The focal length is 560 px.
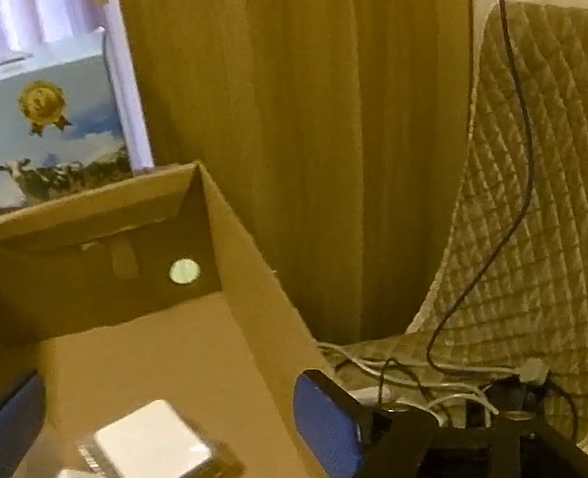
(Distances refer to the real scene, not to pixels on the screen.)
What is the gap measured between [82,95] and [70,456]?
0.34 m

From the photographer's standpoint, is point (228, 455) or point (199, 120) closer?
point (228, 455)

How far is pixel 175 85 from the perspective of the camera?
2.262 ft

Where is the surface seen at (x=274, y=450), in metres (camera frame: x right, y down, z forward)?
(-0.009, 0.142, 0.366)

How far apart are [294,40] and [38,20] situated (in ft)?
2.95

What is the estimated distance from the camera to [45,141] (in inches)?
20.87

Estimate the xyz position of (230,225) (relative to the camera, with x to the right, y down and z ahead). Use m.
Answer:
(-0.043, -0.009, 0.381)

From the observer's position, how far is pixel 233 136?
753 mm

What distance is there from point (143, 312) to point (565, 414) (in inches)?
20.71

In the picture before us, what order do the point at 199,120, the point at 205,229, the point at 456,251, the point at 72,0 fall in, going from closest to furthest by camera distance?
the point at 205,229
the point at 199,120
the point at 456,251
the point at 72,0

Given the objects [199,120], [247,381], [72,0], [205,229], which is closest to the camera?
[247,381]

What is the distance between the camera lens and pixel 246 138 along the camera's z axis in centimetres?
76.1

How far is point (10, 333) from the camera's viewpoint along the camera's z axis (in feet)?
1.46

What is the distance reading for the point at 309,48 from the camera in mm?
727

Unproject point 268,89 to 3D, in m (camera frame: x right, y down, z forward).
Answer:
(-0.029, -0.198, 0.738)

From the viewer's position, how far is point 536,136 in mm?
644

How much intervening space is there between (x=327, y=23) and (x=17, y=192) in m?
0.45

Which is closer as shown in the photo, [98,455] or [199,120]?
[98,455]

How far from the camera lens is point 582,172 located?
0.58 m

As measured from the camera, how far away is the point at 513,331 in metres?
0.73

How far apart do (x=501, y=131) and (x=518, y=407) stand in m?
0.36

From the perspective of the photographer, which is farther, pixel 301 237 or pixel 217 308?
pixel 301 237

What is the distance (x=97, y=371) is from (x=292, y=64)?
48.0 centimetres
